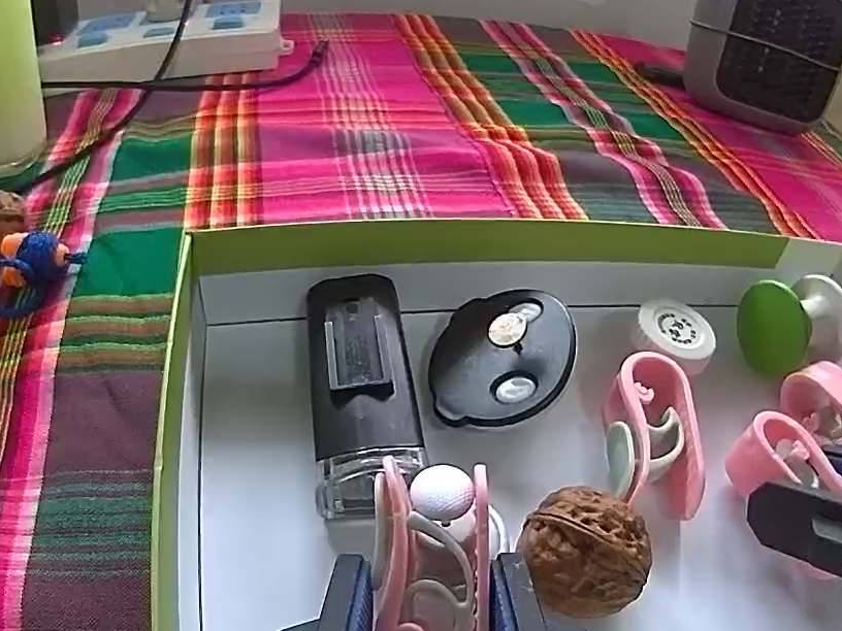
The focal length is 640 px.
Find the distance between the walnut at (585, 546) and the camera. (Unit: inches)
I'd say 4.9 in.
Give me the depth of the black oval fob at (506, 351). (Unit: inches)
Roughly 6.5 in from the viewpoint.
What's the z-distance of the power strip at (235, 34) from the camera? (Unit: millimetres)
The camera is 294 mm from the power strip at (235, 34).
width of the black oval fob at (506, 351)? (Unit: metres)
My estimate is 0.039 m.
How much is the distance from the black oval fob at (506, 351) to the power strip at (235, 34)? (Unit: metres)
The distance is about 0.263 m.
